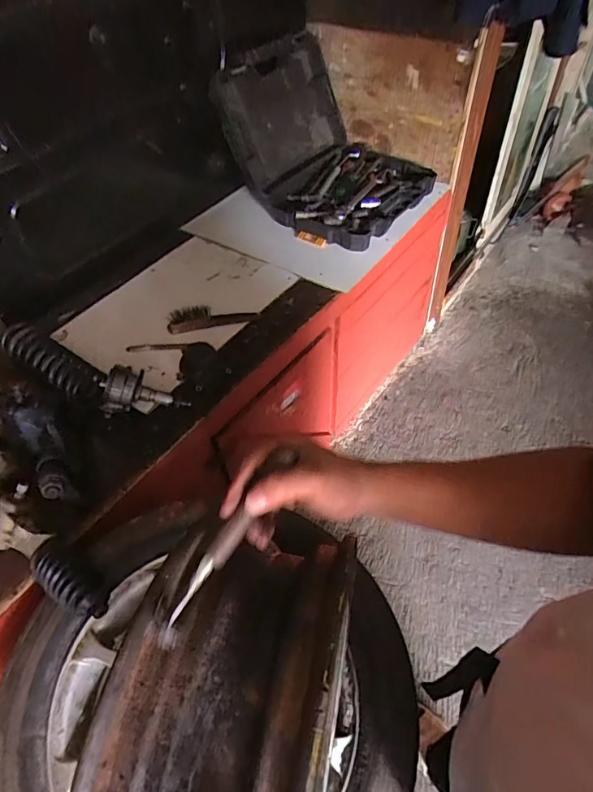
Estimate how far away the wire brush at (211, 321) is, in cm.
106.3
